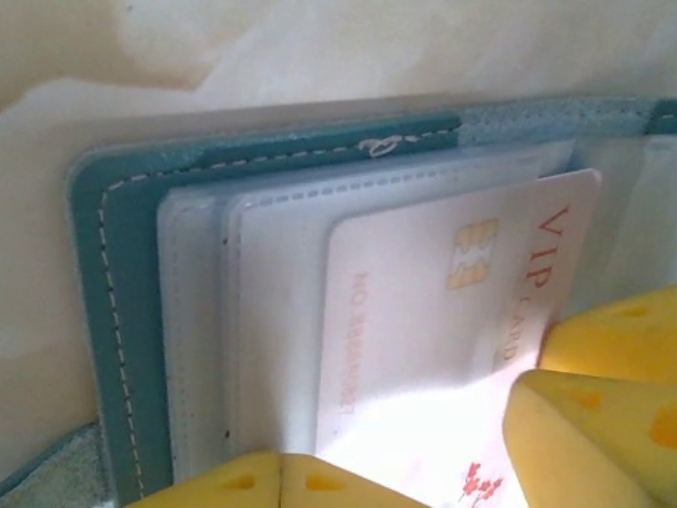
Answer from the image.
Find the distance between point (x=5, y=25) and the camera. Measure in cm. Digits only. 5.6
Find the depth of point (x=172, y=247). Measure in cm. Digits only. 6.9
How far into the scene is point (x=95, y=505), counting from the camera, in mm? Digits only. 84
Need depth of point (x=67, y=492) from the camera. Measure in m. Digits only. 0.080
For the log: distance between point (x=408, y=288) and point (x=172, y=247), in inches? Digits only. 1.5
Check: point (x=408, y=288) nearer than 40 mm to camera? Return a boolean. False
